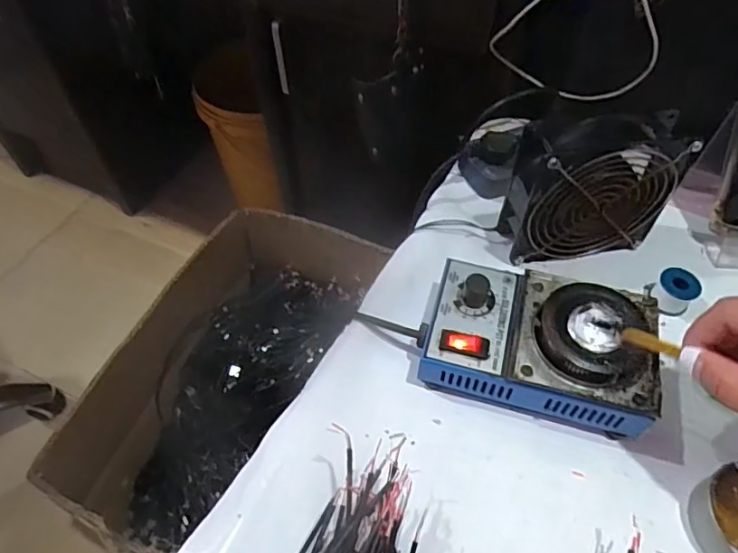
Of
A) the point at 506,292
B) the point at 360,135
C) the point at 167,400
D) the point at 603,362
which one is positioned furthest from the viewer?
the point at 167,400

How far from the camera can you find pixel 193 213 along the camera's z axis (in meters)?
1.291

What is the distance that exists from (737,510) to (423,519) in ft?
0.605

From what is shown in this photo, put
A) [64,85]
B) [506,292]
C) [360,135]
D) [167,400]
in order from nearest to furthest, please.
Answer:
[506,292] < [360,135] < [167,400] < [64,85]

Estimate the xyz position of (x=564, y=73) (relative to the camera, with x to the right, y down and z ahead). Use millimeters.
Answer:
(196, -203, 538)

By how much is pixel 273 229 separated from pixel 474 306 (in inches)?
18.55

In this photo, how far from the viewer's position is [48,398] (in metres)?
0.879

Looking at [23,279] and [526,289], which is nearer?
[526,289]

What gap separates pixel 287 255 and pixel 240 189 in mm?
355

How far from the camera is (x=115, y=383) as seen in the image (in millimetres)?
655

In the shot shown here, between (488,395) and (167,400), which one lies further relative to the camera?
(167,400)

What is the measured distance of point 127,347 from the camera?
651mm

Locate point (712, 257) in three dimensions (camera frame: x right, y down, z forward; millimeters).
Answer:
(292, -16, 458)

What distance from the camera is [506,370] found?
349 millimetres

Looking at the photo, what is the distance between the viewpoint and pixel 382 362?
1.306 ft

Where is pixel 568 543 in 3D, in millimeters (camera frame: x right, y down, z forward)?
(121, 162, 326)

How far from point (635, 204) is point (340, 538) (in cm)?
32.5

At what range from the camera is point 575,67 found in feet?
1.755

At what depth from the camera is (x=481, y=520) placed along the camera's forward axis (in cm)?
33.4

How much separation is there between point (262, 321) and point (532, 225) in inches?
18.33

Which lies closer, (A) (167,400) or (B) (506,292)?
(B) (506,292)

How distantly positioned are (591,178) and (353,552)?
0.978 ft

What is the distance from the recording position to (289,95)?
71.8 centimetres
